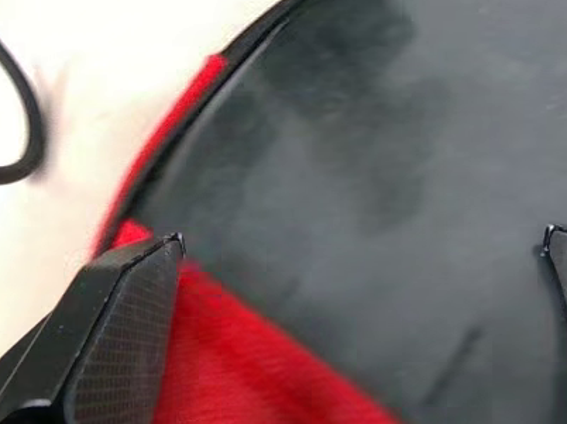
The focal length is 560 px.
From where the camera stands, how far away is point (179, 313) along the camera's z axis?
93 millimetres

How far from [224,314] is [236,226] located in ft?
0.074

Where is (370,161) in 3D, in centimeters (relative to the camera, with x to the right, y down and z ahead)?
(1.9, -1.1, 12.0)

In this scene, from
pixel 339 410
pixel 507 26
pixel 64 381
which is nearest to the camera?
pixel 64 381

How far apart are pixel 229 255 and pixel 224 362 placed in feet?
0.078

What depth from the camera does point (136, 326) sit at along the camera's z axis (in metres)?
0.079

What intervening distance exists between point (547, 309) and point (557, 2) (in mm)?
78

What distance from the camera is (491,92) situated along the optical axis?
0.122 m

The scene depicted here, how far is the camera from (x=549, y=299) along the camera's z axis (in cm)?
9.8

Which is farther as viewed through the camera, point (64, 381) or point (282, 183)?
point (282, 183)

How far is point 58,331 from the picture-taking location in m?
0.068

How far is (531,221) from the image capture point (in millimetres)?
106

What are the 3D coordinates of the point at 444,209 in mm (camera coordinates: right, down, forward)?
(32, -1, 110)

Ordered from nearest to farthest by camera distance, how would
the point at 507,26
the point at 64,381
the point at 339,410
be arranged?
the point at 64,381
the point at 339,410
the point at 507,26

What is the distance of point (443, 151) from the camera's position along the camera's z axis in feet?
0.384

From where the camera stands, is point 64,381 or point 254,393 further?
point 254,393

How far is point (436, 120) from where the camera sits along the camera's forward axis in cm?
12.2

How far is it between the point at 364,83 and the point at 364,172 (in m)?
0.026

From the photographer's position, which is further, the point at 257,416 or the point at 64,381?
the point at 257,416

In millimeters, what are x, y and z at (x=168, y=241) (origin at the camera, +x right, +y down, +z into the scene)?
(-18, 5, 91)

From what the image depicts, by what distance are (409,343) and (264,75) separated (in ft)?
0.228

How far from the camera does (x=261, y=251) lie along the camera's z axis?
0.112m

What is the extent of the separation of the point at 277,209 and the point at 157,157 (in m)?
0.032
